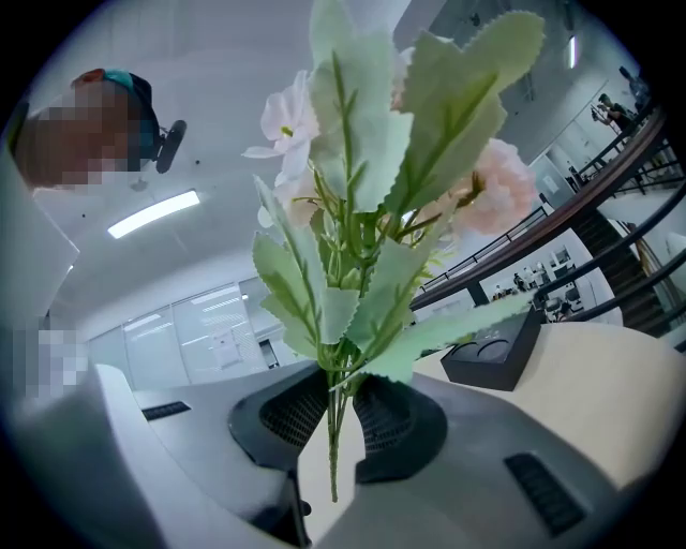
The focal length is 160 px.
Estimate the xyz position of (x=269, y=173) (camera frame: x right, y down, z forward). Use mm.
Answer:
(-1071, -1517, 1988)

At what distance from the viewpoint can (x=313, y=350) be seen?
0.092m

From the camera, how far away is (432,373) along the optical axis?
18.49 inches

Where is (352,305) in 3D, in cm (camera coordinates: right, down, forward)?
(0.4, 1.3, 7.7)

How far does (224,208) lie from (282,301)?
2.826 m

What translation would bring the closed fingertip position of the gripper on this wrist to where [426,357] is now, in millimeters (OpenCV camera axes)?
(365, 294, 511)

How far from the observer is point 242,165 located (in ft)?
5.790

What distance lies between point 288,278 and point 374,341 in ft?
0.191

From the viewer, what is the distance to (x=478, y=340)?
0.364 meters

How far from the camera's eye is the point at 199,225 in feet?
6.434

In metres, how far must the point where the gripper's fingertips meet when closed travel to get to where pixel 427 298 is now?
0.931

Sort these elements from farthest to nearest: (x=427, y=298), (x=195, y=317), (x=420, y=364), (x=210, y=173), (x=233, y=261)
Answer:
(x=233, y=261) > (x=195, y=317) > (x=210, y=173) > (x=427, y=298) > (x=420, y=364)

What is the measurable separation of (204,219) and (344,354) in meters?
2.963

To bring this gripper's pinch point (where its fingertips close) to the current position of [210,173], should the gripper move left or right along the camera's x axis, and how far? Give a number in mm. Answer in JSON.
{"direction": "left", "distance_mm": 1791}

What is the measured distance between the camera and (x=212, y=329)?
189.6 cm

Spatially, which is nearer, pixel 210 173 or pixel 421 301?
pixel 421 301

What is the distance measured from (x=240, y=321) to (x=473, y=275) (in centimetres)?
264.9

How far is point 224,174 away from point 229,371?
269.3 cm

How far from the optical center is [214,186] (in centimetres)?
170.7

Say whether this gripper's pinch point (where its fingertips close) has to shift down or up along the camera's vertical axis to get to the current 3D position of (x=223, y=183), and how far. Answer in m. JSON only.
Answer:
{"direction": "up", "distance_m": 1.359}

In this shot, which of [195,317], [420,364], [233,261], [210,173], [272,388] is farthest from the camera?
[233,261]

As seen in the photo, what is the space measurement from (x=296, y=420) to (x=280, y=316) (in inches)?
2.30

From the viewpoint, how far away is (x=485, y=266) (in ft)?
1.887

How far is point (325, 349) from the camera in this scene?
0.288 ft

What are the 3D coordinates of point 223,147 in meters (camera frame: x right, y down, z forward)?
(-1.550, -1.685, 1.460)

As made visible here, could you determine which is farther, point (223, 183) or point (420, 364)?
point (223, 183)

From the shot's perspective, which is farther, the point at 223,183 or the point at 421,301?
the point at 223,183
